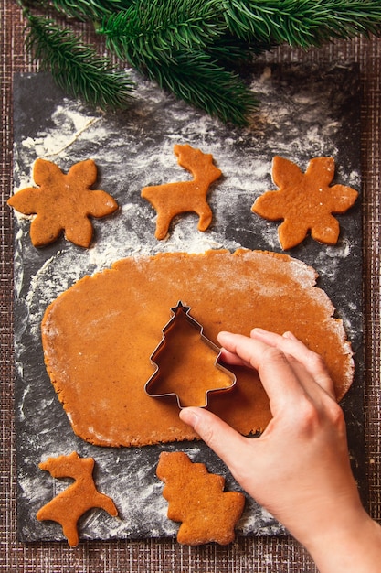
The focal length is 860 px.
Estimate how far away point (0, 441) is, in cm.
65.8
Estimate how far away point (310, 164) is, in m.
0.663
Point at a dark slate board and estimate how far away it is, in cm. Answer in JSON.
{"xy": [234, 225], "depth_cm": 66.1}
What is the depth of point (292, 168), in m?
0.661
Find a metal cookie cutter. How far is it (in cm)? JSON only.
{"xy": [163, 344], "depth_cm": 64.1}
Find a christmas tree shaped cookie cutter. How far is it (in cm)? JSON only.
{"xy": [161, 371], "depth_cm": 64.4}
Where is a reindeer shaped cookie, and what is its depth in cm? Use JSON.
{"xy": [184, 190], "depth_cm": 65.7}
